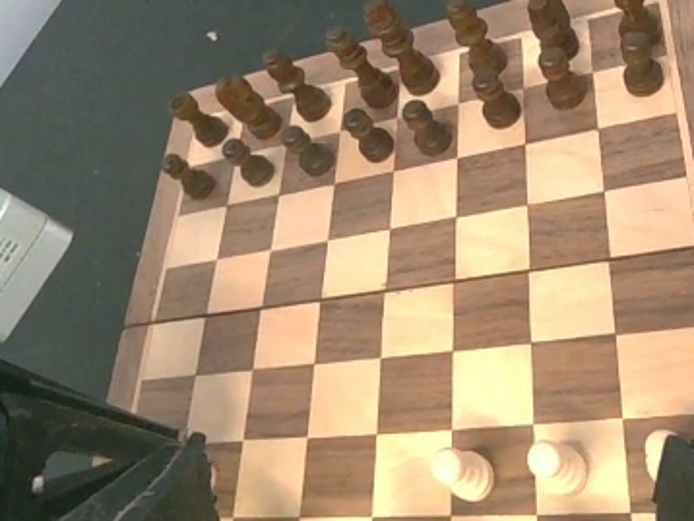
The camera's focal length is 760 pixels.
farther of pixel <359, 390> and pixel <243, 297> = pixel <243, 297>
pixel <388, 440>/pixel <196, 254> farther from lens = pixel <196, 254>
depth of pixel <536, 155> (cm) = 31
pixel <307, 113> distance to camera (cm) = 37
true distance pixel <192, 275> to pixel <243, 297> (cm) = 4
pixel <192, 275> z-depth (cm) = 37
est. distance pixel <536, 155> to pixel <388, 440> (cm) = 13
